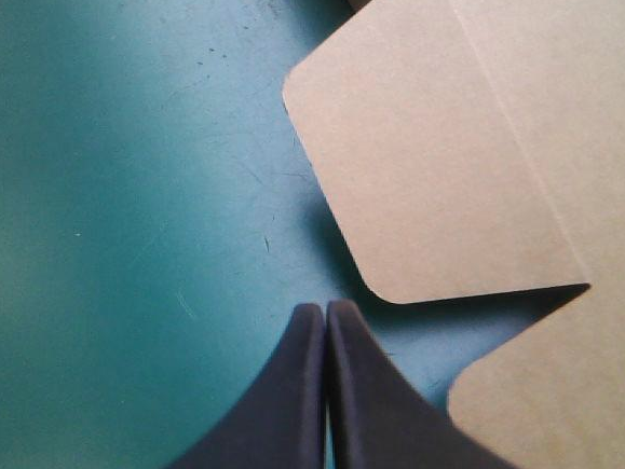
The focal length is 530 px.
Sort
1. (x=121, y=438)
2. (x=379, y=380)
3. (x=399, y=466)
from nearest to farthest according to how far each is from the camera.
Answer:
(x=399, y=466) < (x=379, y=380) < (x=121, y=438)

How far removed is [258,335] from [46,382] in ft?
0.354

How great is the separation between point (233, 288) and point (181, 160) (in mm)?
90

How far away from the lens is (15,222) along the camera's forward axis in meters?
0.312

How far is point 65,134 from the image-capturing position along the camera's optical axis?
33.5 cm

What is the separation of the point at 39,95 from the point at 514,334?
323 millimetres

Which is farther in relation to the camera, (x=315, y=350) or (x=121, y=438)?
(x=121, y=438)

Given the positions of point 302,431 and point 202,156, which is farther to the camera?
point 202,156

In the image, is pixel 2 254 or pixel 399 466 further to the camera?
pixel 2 254

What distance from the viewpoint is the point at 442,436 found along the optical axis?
0.070 metres

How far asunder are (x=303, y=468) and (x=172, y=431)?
230 mm

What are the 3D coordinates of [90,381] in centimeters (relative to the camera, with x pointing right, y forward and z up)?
(-11.3, 28.0, -7.4)

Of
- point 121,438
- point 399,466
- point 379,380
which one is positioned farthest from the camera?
point 121,438

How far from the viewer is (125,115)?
340mm

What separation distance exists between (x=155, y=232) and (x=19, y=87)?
14.3 cm

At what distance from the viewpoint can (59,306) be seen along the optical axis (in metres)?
0.294

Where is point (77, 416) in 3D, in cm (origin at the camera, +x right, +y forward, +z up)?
(-11.6, 27.4, -9.0)

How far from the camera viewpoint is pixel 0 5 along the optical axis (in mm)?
376

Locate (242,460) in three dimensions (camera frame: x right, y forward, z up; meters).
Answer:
(-0.008, 0.066, -0.027)

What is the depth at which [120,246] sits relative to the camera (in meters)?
0.307

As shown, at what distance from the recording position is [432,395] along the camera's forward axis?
0.909 ft

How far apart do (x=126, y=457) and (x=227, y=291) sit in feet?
0.301

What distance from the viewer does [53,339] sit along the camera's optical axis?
0.288 meters
